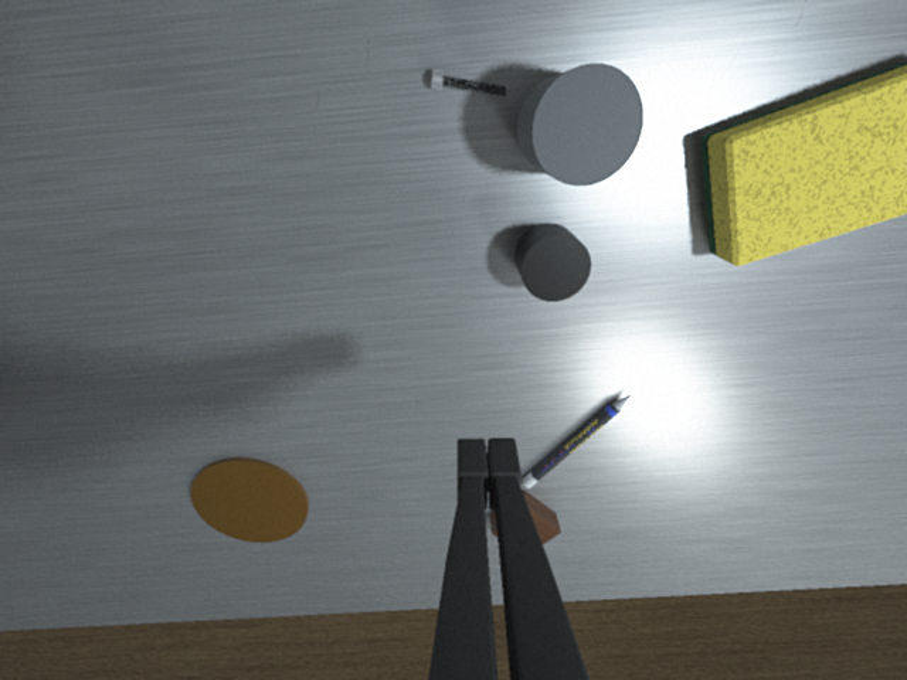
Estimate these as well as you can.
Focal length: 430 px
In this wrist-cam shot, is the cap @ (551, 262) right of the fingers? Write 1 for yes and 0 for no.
1
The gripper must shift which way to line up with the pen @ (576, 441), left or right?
right
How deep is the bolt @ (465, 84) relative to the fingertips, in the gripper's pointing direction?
11.4 cm
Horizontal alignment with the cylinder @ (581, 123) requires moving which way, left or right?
right
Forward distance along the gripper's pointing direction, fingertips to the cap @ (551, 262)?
9.0 cm
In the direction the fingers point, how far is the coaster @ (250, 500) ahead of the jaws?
10.4 cm
